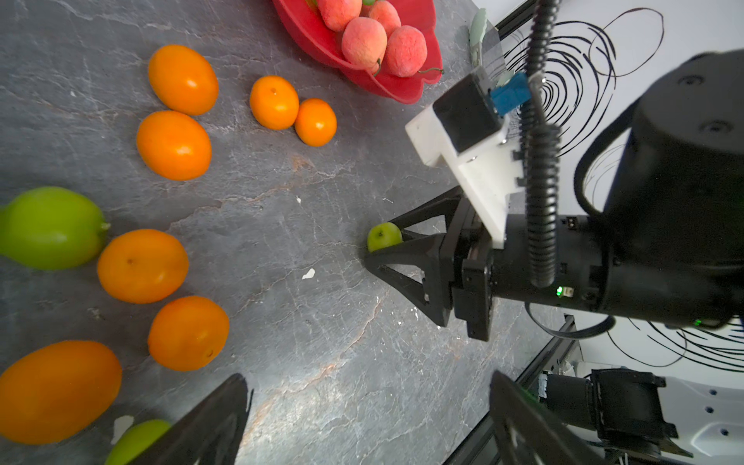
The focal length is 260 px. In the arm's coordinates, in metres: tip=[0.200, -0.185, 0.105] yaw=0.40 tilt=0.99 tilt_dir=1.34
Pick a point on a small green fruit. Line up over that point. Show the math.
Small green fruit: at (386, 236)
Spot straight below the gripper: (265, 353)
Error right in the picture ~ 0.084 m
Error up in the picture ~ 0.082 m
Picture right, in the arm's axes = (cos(yaw), sin(yaw)) = (cos(0.40), sin(0.40)) = (0.921, 0.389)
Picture up, in the arm's axes = (-sin(yaw), cos(yaw)) = (-0.389, 0.921)
Move = error right * picture right + error up * picture up = 0.084 * (0.921, 0.389) + 0.082 * (-0.389, 0.921) = (0.045, 0.108) m
New position = tip + move = (0.200, -0.185) + (0.045, 0.108) = (0.245, -0.077) m
Length of the move = sqrt(0.045**2 + 0.108**2) = 0.117 m
Lined up before the move (within 0.02 m)? 0.117 >= 0.02, so no
